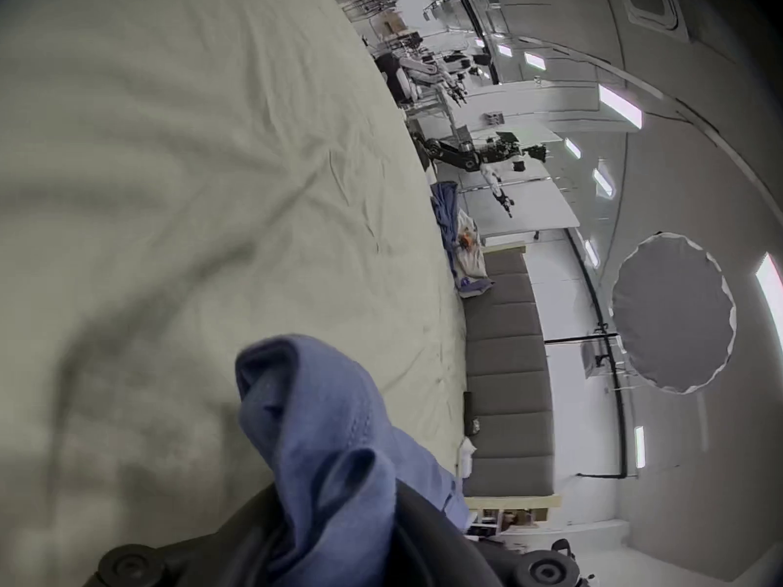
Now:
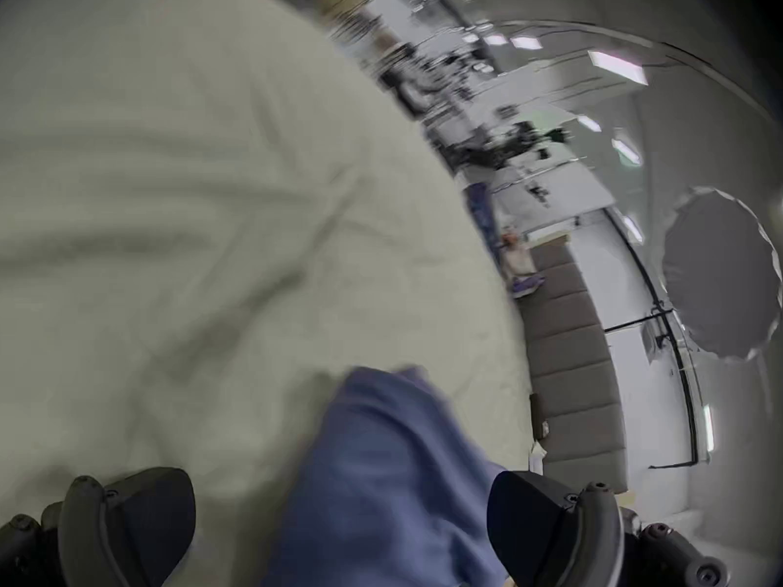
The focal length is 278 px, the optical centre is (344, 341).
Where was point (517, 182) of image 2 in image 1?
[486, 187]
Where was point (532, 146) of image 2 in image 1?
[509, 156]
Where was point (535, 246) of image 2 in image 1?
[490, 251]
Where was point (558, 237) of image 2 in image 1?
[514, 247]
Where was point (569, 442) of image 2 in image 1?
[499, 442]
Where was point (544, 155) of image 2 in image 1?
[519, 168]
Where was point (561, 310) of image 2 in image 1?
[505, 316]
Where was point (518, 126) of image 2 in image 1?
[501, 135]
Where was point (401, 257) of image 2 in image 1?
[358, 240]
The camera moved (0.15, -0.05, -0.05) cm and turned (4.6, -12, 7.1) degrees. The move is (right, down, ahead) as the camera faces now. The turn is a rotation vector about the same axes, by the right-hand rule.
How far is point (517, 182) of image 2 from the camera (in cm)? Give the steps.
Match in image 1: (486, 187)
Lens distortion: too large to triangulate
Depth by eye ~ 261.1 cm
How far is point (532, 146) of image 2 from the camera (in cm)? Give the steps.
Match in image 1: (509, 156)
Lens distortion: too large to triangulate
Depth by eye ~ 166.6 cm
